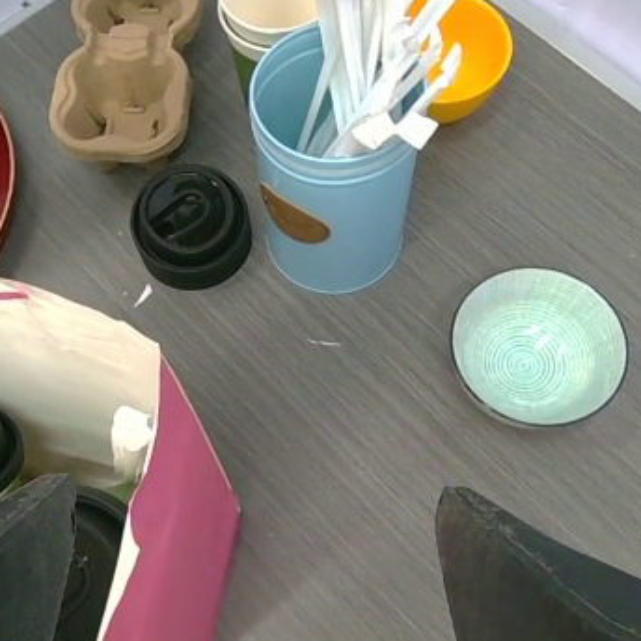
### How far must the fingertips go to be at the pale green bowl seen at (537, 334)? A rough figure will do. Write numbers in words.
forty-one centimetres

### How far does the TCP still need to travel forward to reach the level of the black lid seen at (190, 218)? A rough figure will do. Write numbers in words.
thirty-seven centimetres

### Camera view: the black lid seen at (190, 218) left or right of the gripper?
left

